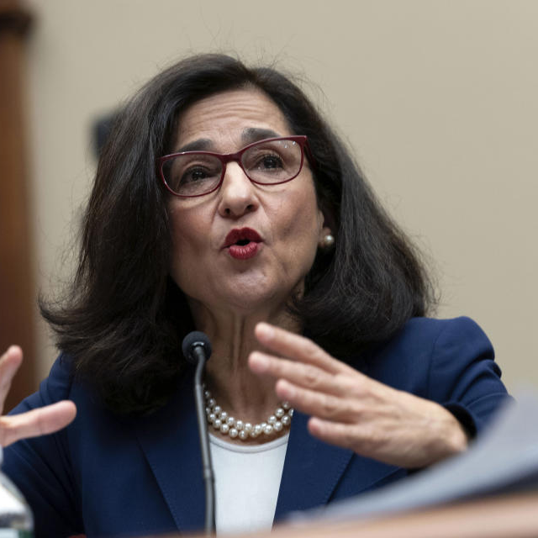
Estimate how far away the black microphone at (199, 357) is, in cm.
334.5
